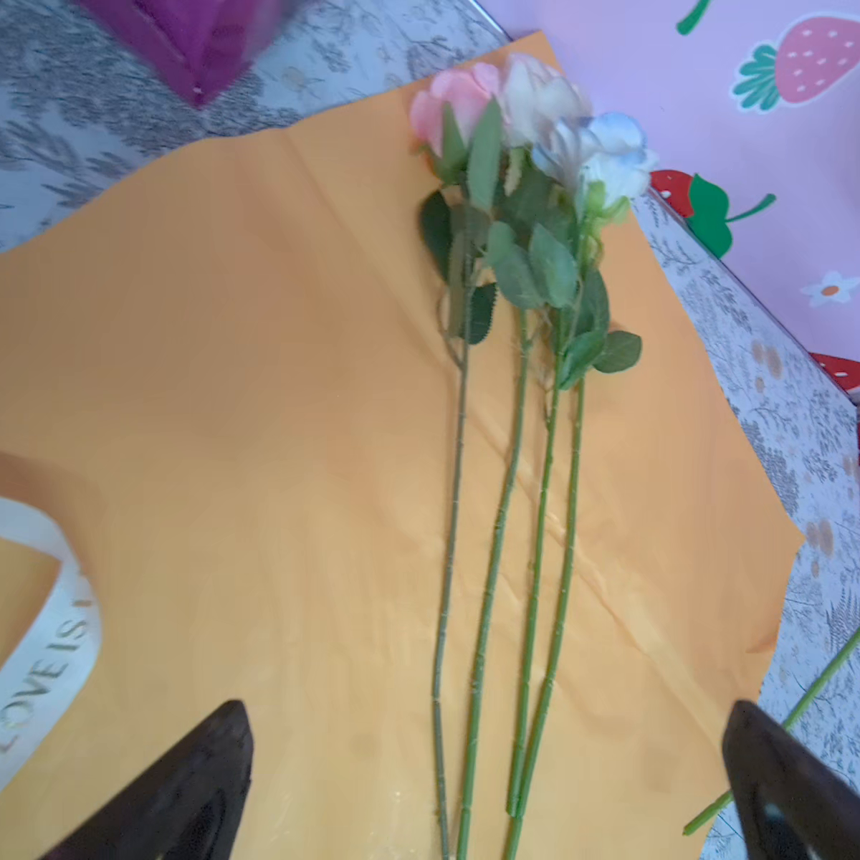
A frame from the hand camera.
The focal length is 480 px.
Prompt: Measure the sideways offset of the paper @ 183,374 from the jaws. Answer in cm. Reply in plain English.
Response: With respect to the gripper tips, the lateral displacement of the paper @ 183,374 is 14.3 cm to the left.

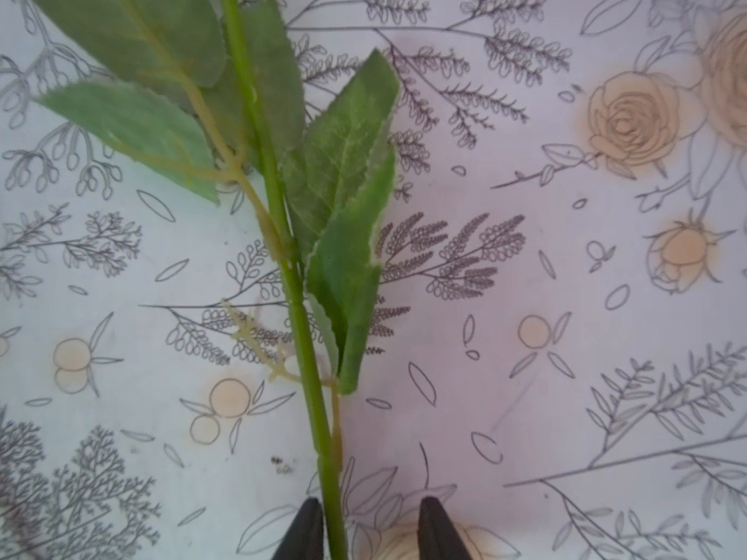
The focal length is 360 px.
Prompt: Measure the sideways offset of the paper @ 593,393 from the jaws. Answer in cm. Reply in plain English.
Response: With respect to the gripper tips, the lateral displacement of the paper @ 593,393 is 6.5 cm to the right.

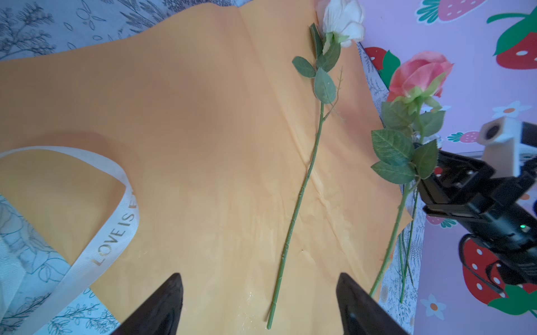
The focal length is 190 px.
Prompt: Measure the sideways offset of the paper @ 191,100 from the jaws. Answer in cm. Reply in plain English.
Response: With respect to the gripper tips, the lateral displacement of the paper @ 191,100 is 7.5 cm to the left.

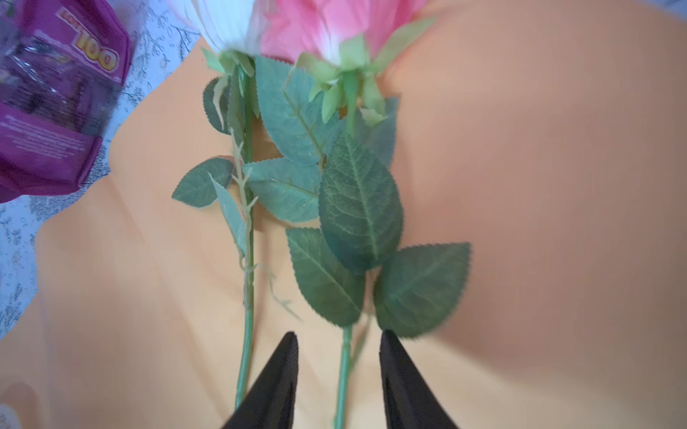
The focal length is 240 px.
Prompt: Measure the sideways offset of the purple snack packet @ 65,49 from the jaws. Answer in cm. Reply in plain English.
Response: With respect to the gripper tips, the lateral displacement of the purple snack packet @ 65,49 is 20.8 cm to the left.

